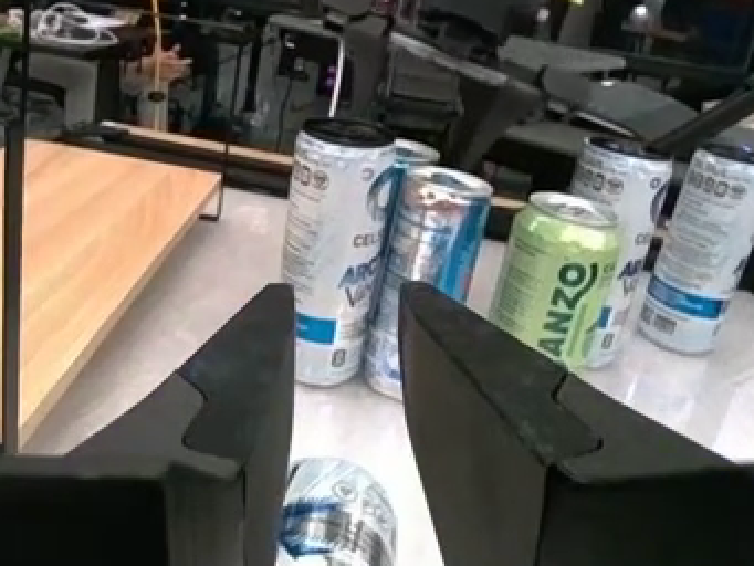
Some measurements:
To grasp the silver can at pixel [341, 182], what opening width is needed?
roughly 5.6 centimeters
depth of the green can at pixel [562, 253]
I'd say 42.7 centimeters.
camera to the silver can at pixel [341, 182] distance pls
I'd estimate 38.4 centimeters.
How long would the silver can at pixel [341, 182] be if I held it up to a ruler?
Best guess, 15.6 centimeters.
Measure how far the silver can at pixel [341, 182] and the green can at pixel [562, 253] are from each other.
Roughly 15.0 centimeters in a straight line.
